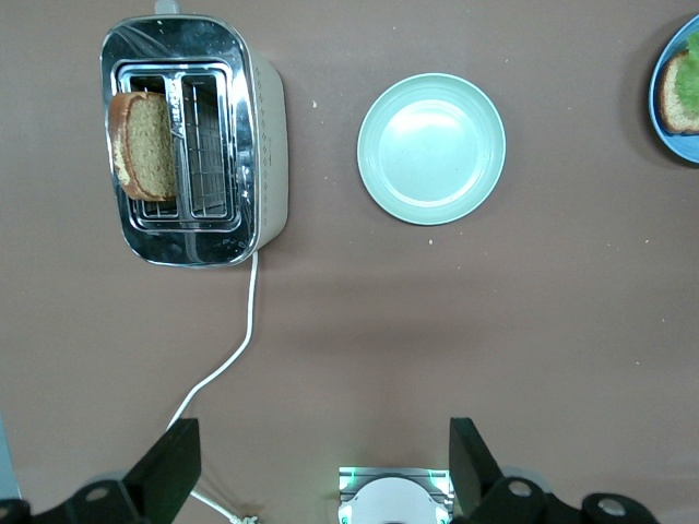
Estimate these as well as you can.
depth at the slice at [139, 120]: 0.399 m
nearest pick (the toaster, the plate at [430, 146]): the toaster
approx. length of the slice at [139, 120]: 0.100 m
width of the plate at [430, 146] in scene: 0.199 m
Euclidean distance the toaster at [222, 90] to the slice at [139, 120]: 0.083 m
